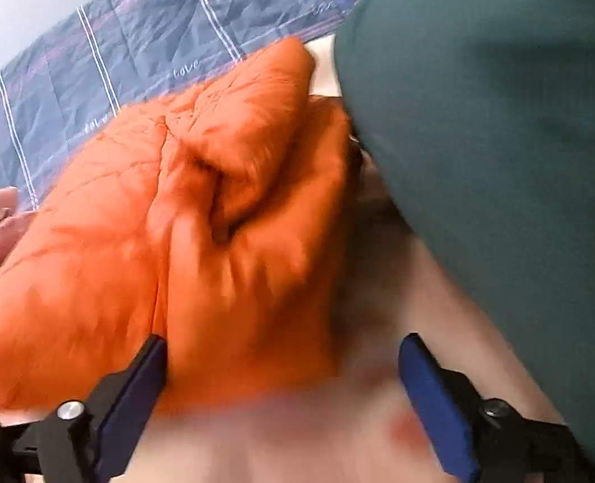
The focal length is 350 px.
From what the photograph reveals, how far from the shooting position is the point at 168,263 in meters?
0.10

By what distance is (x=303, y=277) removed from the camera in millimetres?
98

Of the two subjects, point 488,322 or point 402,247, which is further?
point 402,247

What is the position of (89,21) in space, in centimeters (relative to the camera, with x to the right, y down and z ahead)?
(-53.6, -57.8, 64.2)

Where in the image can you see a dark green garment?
(562, 164)

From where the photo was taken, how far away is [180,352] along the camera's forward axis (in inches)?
3.55

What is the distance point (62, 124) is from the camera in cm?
65.9

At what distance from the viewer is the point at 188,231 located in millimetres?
98

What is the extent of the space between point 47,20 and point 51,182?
0.51 metres

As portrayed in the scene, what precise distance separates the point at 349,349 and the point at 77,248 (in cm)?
10.3

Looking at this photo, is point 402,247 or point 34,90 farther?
point 34,90

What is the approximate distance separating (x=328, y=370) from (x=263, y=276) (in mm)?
38

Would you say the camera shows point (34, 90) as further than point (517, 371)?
Yes

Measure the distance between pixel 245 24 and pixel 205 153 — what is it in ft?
2.53

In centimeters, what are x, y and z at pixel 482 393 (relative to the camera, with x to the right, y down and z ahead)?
(5.3, 4.2, 8.1)

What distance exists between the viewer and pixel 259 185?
106 millimetres

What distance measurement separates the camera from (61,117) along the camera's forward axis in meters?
0.66

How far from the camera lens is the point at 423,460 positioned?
2.94 inches
